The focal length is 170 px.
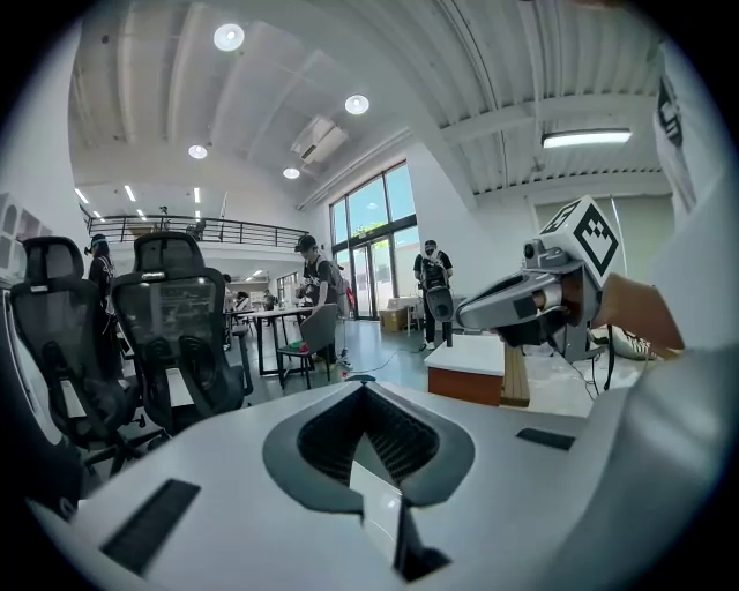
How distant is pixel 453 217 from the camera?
10.531 feet

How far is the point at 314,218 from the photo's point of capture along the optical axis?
19.744ft

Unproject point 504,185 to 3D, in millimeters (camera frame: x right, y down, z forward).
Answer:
(2485, -2022, 2360)

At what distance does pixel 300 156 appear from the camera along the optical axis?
3649mm

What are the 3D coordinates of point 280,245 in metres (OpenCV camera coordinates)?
(-3.000, -1.761, 5.516)

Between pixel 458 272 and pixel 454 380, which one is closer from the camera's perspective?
pixel 454 380

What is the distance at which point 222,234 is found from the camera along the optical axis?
164.48 inches

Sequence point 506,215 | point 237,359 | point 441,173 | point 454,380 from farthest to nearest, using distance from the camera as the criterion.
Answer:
point 441,173, point 506,215, point 237,359, point 454,380

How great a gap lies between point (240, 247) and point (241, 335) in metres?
5.182

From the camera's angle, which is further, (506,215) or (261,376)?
(506,215)

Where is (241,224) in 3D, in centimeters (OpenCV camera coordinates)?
(-392.1, -225.5, 454.9)

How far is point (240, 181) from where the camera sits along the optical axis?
13.971ft

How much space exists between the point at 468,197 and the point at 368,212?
3042mm

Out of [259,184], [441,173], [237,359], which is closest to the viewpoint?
[237,359]

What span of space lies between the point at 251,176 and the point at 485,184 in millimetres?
6546

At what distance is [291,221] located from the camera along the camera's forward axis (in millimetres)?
5793

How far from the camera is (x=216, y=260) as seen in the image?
4155 millimetres

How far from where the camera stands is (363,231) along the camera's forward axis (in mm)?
5117

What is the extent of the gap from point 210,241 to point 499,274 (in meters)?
7.150

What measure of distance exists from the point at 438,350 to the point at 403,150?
4885 millimetres

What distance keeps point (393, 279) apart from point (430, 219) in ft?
5.882

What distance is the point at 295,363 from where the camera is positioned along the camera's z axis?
202.3 cm

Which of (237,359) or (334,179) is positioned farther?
(334,179)
